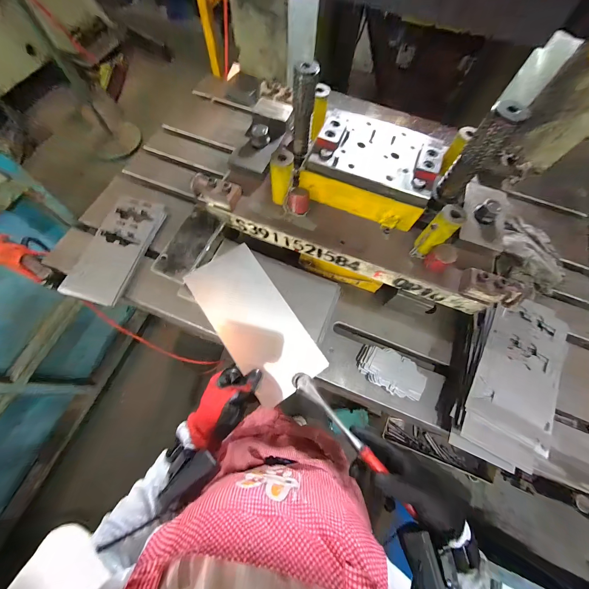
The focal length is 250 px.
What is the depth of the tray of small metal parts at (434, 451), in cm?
70.0
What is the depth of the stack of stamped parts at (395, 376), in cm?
50.2
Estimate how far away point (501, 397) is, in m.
0.46
